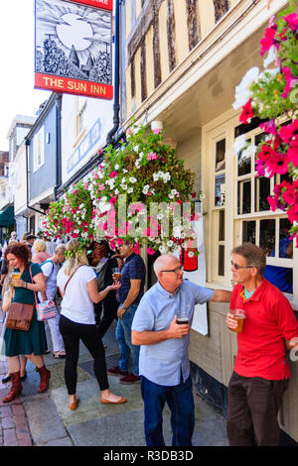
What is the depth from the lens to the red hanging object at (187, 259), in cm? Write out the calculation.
Edges: (188, 251), (188, 272)
True span across the line of sight ~ 26.8 cm
Span in the image = 272 - 251 = 21 px
Focal length ~ 340 px
Distance = focal length * true span / span in the image = 340 * 26.8 / 21 = 433.9 cm
